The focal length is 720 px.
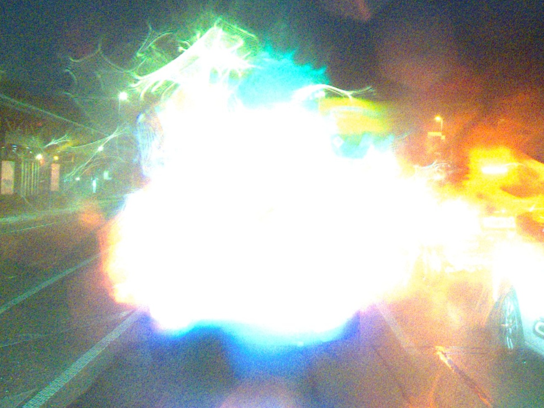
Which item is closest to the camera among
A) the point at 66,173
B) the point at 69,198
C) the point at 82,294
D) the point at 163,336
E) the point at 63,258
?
the point at 163,336

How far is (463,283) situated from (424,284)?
0.70 m

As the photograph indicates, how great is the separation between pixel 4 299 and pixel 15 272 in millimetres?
2670

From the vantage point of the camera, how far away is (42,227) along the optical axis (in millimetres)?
22405

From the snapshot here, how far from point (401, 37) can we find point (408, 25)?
0.90 metres

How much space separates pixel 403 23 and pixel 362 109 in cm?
617

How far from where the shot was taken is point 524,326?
5.99 meters

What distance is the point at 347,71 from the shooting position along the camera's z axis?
49.2 m

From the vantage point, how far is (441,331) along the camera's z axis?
7.44 metres

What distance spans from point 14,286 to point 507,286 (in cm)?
673

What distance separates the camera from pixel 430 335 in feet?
23.1

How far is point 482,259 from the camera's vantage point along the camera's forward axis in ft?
32.0

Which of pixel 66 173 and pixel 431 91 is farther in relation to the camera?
pixel 431 91

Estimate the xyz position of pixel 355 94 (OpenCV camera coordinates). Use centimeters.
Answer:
(577, -716, 4943)

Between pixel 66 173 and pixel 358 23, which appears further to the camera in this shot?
pixel 358 23

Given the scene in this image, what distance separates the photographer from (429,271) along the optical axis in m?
10.5

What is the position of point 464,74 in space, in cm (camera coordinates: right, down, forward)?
(1284, -823, 4752)

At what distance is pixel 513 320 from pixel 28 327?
469 cm

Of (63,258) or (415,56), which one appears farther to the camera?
(415,56)

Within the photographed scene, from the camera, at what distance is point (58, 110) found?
5268cm

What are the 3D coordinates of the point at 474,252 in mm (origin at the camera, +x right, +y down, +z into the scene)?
(2722, 625, 9682)

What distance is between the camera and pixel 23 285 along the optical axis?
33.8 feet

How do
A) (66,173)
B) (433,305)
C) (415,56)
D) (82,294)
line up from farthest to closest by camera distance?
(415,56), (66,173), (82,294), (433,305)
